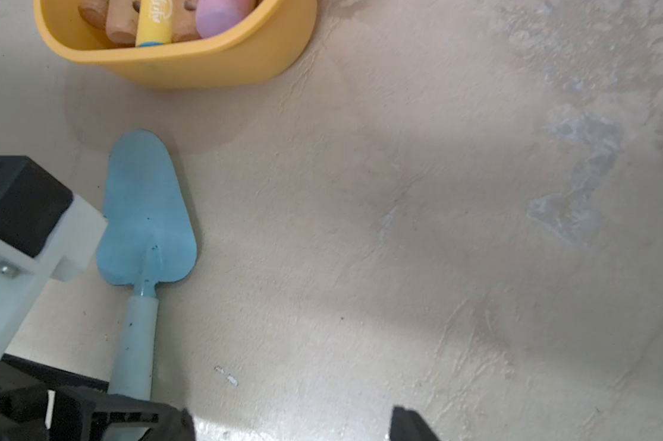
<question>For the storage box seen at (254, 51) to end up at the blue shovel seen at (147, 248), does it shift right or left?
A: right
B: left</question>
<answer>B</answer>
<question>If the robot picked up the storage box seen at (254, 51) and carried it over to the blue shovel seen at (147, 248), would it move up or down in the image?
A: up
B: down</question>
<answer>B</answer>
